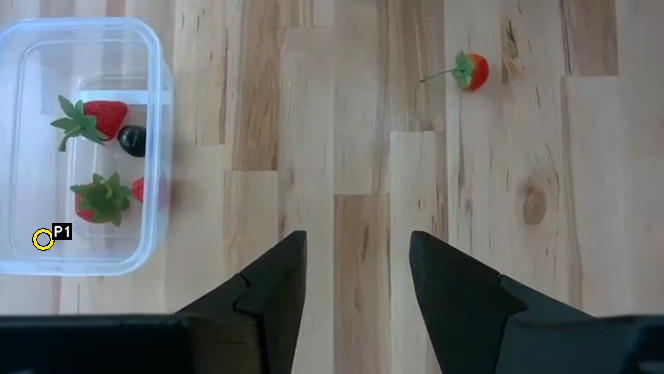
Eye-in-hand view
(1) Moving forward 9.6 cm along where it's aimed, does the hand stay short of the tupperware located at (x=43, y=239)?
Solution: yes
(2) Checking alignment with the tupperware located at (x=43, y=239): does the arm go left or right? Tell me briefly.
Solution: Left!
